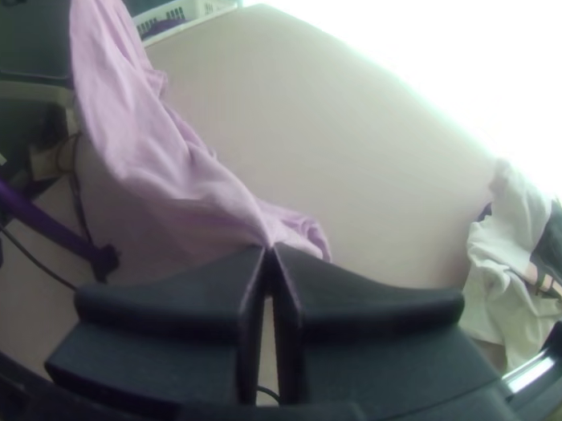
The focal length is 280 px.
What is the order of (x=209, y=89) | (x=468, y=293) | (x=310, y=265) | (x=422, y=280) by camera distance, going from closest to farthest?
(x=310, y=265)
(x=468, y=293)
(x=422, y=280)
(x=209, y=89)

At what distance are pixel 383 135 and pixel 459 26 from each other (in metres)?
0.38

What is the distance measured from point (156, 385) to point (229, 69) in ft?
2.23

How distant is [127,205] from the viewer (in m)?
0.44

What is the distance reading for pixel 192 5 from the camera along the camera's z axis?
927mm

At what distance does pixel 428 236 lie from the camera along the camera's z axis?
1.311 feet

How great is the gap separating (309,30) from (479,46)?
0.48 metres

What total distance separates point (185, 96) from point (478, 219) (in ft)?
2.12

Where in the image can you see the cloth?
(149,144)

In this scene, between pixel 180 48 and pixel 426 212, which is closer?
pixel 426 212

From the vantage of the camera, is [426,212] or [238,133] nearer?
[426,212]

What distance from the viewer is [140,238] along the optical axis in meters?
0.41

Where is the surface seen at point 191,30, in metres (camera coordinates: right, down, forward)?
(-0.285, -0.567, 0.704)

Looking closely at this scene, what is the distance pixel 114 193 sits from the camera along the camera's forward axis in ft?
1.47

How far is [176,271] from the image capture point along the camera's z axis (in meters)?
0.39

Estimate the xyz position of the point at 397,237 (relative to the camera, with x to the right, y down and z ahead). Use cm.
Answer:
(17.9, 4.6, 40.2)

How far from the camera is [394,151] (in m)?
0.47

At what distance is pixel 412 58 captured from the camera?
0.61 meters
